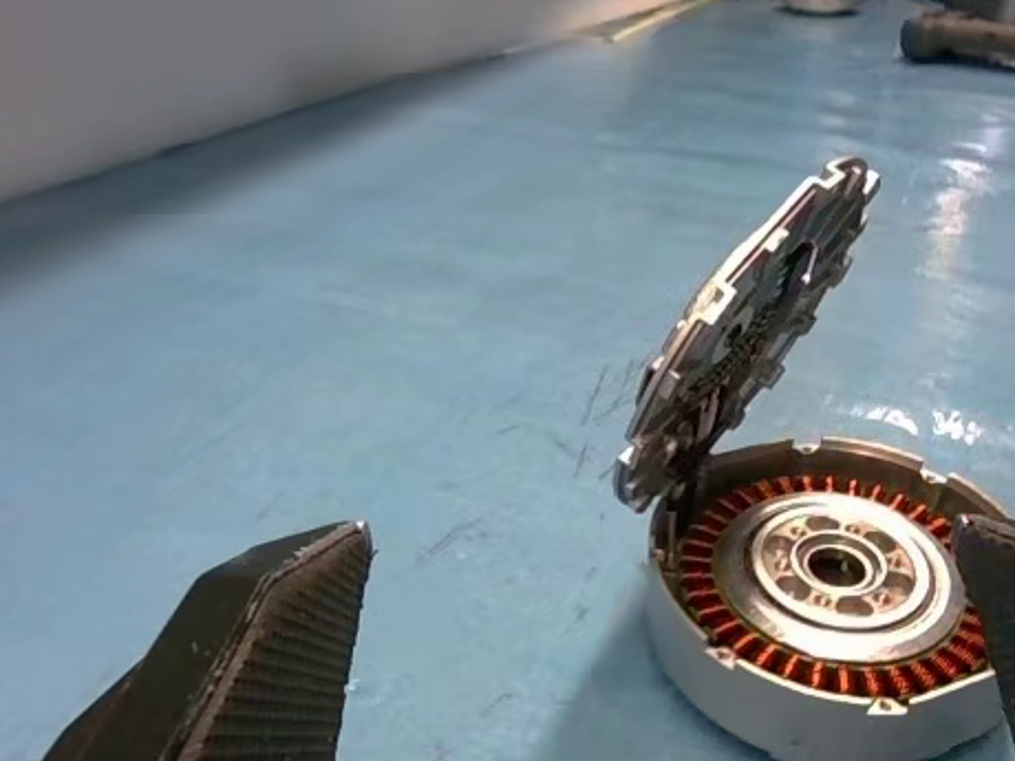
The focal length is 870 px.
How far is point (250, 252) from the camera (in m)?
0.445
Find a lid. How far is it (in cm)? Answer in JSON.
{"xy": [751, 312], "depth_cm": 19.0}
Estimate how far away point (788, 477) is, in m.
0.246
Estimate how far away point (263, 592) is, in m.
0.077
